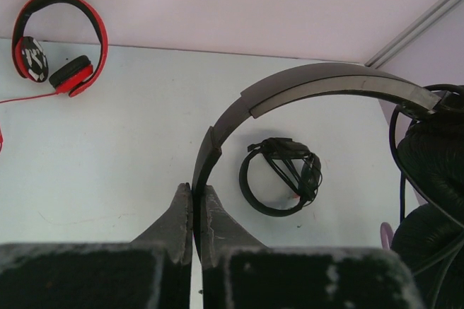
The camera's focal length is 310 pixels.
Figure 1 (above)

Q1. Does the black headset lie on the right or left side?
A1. right

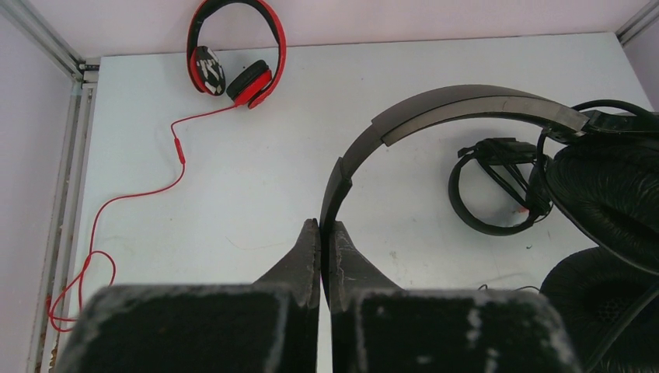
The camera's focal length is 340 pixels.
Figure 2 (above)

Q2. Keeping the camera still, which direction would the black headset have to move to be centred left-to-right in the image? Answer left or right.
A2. left

